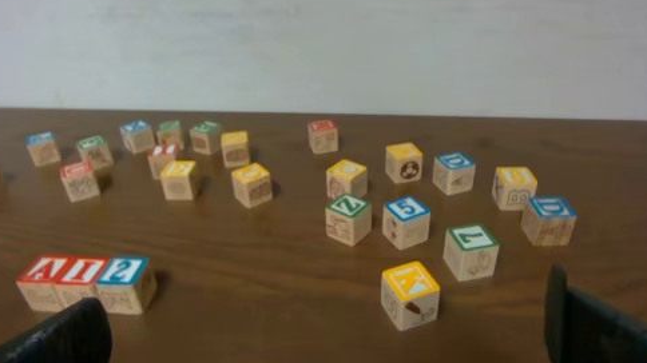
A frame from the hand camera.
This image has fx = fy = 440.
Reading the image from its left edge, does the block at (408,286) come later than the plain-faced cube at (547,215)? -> no
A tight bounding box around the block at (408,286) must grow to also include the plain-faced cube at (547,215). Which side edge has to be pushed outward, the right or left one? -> right
